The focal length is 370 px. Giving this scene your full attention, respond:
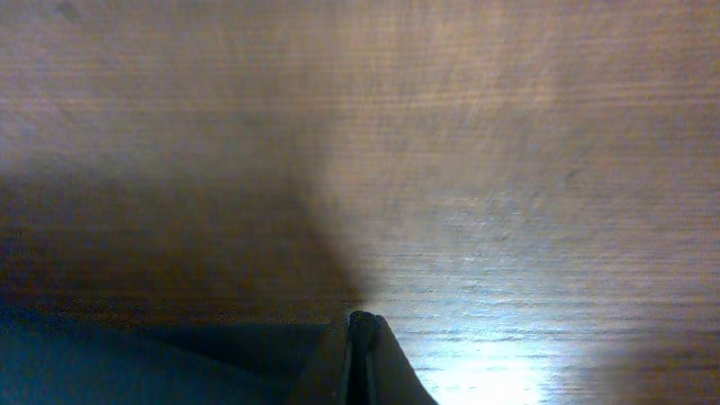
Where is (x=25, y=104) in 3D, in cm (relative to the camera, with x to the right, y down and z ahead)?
(-12.5, -3.7, 13.6)

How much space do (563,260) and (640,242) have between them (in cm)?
3.0

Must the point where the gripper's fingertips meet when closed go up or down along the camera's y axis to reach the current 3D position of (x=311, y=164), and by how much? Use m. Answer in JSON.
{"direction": "up", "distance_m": 0.049}

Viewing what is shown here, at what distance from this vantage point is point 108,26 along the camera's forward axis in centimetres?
13.3

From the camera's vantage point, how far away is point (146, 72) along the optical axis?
0.13 m

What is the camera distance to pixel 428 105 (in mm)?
134

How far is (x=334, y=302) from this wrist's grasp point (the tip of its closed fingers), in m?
0.05

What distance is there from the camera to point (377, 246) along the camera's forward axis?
0.459ft

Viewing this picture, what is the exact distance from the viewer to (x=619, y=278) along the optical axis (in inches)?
5.51

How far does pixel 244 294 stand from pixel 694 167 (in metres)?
0.18

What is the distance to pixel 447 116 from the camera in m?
0.13

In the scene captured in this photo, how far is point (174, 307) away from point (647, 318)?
186 millimetres

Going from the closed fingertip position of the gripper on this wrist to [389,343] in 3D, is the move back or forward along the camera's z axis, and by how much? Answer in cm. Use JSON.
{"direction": "back", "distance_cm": 2.0}

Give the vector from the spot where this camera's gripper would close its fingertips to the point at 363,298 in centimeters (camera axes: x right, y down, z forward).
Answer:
(0.3, 0.3, 4.8)

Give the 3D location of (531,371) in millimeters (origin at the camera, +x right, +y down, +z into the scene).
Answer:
(70, 68, 145)

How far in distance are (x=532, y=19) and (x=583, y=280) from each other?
10.0 centimetres

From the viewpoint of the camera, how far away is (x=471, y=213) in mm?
138

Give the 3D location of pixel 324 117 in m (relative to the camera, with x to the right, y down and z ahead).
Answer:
(-0.012, -0.031, 0.135)

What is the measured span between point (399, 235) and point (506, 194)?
4.3 cm

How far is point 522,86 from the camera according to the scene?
13.3 cm

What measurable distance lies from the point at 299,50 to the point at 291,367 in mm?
119

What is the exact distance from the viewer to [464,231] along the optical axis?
0.456ft
